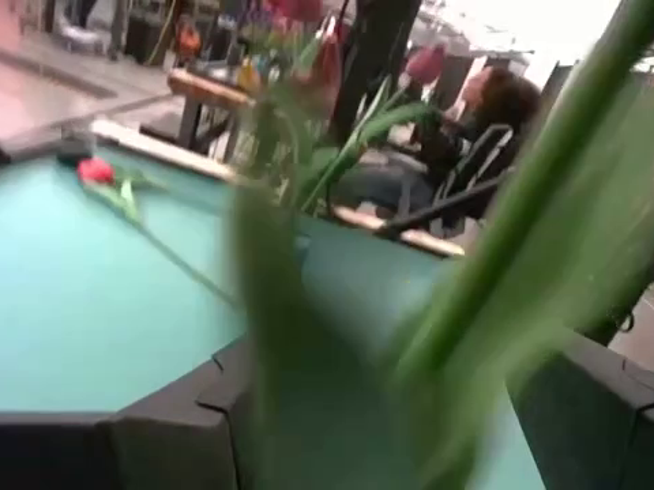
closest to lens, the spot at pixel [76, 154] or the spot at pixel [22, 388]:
spot at pixel [22, 388]
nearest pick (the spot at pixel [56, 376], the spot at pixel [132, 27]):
spot at pixel [56, 376]
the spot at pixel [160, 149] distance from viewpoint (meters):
0.847
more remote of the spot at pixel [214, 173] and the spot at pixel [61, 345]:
spot at pixel [214, 173]
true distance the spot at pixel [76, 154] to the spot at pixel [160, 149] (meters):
0.186
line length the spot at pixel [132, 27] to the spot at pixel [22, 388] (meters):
5.832
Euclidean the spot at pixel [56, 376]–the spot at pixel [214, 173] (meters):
0.518
